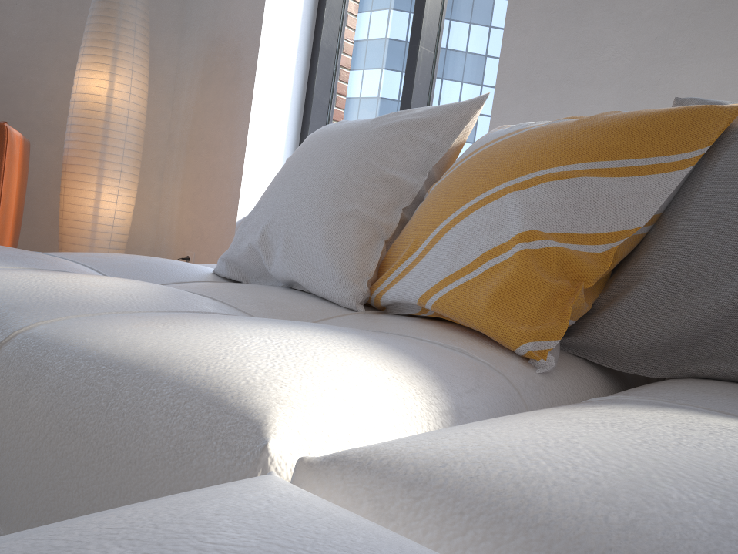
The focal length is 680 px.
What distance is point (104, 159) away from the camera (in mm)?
3125

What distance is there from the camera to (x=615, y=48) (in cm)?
216

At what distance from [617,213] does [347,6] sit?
2914mm

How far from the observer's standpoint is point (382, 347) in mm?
715

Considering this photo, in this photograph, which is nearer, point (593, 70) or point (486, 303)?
point (486, 303)

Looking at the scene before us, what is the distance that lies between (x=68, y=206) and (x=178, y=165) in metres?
0.64

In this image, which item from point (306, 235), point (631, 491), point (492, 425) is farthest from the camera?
point (306, 235)

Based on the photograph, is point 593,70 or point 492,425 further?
point 593,70

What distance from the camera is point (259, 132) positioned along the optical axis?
3300 millimetres

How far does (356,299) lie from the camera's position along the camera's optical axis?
1148mm

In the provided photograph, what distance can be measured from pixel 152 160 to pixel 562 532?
362cm

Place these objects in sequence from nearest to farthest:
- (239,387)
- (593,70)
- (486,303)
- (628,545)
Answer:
1. (628,545)
2. (239,387)
3. (486,303)
4. (593,70)

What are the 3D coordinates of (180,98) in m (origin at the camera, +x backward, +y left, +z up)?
(-3.60, 1.00, 0.94)

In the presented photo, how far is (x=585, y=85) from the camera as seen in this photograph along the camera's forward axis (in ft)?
7.27

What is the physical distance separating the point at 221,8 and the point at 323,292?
8.87 feet

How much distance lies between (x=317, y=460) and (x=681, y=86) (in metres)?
1.99

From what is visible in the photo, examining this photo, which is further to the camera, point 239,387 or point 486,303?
point 486,303

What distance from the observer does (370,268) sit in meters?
1.19

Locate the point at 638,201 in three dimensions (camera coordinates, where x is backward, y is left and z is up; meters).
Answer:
(-0.95, -0.37, 0.10)

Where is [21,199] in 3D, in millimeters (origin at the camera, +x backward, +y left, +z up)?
(-2967, 1514, 339)

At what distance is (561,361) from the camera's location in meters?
0.91

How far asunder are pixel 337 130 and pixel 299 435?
1.00 m

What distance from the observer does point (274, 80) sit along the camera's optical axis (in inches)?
131
